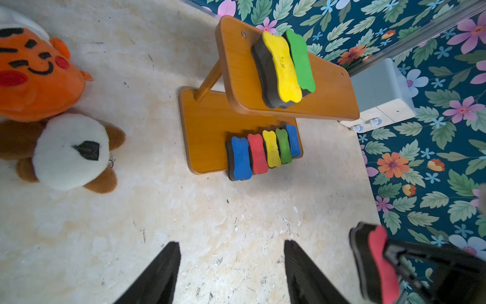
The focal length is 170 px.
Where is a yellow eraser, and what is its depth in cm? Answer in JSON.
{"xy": [276, 42], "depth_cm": 17.5}
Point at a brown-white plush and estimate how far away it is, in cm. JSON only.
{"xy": [61, 148], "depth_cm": 16.3}
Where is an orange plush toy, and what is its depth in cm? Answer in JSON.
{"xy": [41, 80], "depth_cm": 15.3}
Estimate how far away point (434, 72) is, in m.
0.550
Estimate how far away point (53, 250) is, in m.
0.170
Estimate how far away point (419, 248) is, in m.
0.164
